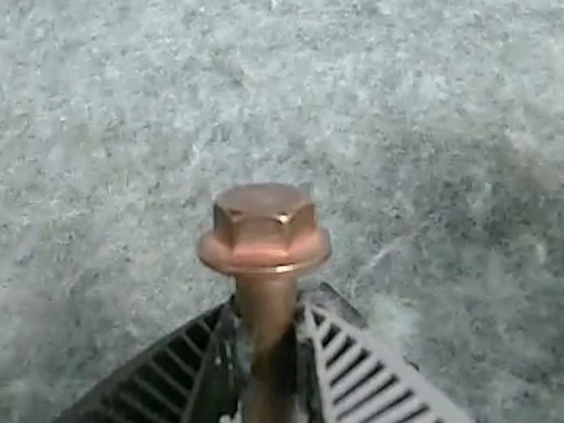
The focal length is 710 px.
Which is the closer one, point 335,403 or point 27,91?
point 335,403

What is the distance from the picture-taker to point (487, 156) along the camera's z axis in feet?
0.717

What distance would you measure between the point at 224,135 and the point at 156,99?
0.093 feet

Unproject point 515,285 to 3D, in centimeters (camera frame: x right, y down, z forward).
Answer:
(6.3, 2.0, 19.4)

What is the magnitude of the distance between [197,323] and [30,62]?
0.159m

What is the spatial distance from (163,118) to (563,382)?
0.462 ft

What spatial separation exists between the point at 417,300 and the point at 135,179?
91 mm

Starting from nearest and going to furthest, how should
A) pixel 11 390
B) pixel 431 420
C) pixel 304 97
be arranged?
pixel 431 420 → pixel 11 390 → pixel 304 97

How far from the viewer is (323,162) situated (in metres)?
0.219

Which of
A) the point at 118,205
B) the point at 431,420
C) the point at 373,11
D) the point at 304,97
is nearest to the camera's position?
the point at 431,420

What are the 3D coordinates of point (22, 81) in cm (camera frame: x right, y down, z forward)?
(-8.8, -4.4, 24.3)

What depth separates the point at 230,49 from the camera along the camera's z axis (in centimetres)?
24.8

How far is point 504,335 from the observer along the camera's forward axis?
0.186 metres

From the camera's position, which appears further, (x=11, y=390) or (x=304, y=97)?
(x=304, y=97)

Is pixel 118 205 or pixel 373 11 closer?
pixel 118 205

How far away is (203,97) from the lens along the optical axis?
0.774 ft

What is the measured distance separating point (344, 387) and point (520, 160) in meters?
0.135

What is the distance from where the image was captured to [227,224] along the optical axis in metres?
0.116

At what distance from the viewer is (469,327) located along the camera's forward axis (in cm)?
18.8

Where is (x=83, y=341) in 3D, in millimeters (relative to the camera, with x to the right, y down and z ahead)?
(-53, 35, 189)

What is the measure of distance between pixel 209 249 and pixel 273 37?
0.486ft

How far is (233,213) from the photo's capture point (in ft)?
0.380

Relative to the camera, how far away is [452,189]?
0.696 feet
